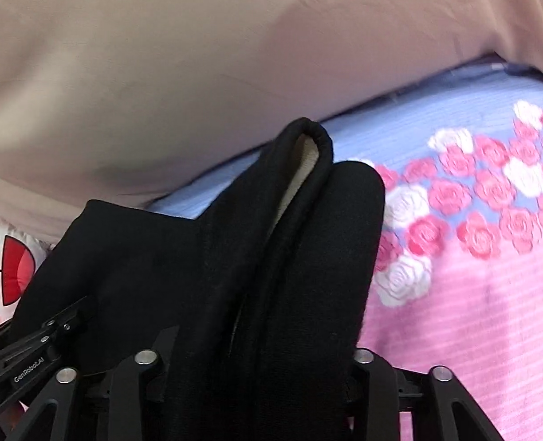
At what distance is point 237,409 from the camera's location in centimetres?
6.8

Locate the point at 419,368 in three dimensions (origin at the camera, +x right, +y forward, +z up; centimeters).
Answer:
(7.4, 10.7, -7.1)

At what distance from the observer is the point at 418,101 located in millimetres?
241

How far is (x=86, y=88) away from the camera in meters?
0.178

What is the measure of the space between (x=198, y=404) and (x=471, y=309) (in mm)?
136

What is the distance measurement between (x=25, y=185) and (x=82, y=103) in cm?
28.4

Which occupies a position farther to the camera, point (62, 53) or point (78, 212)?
point (78, 212)

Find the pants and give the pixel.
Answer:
(297,223)

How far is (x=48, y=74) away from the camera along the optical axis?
157mm

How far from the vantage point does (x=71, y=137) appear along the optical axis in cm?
21.7

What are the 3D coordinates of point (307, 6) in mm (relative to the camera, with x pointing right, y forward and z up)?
(28, 150, 153)

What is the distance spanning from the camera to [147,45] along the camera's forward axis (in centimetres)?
16.0

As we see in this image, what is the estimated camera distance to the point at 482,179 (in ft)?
0.510

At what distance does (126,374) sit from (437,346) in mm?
136

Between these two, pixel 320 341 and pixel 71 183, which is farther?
pixel 71 183

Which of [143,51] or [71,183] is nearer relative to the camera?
[143,51]

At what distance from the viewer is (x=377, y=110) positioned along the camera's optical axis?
0.263 meters

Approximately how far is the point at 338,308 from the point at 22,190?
1.802 ft
